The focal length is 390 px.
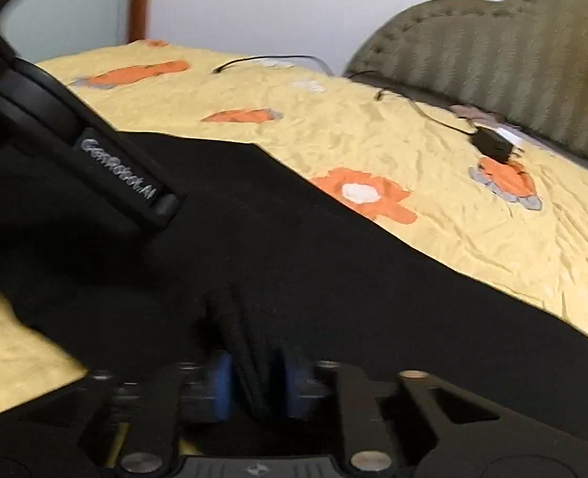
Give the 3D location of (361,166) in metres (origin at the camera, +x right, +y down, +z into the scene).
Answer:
(0.073, -0.078, 0.412)

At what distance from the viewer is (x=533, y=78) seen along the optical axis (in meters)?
0.900

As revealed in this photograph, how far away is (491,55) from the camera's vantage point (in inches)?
36.07

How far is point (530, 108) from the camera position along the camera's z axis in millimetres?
950

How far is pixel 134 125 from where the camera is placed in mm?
433

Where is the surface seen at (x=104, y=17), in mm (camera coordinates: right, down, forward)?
(-610, -751, 1029)

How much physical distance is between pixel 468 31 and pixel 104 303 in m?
1.134

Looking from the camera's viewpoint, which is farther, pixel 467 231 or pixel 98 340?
pixel 467 231

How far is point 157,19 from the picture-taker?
1.201 m

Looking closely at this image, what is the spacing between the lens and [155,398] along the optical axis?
0.241 ft

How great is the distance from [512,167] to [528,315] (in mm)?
407

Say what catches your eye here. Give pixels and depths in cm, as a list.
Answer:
- pants [312,260]: 20.7 cm

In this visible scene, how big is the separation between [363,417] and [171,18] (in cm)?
146.4

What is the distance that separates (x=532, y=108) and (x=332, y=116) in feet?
2.606

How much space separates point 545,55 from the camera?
847 mm

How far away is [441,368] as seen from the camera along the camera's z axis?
16.8 cm

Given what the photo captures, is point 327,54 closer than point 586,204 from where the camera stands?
No

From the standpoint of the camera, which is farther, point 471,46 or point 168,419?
point 471,46
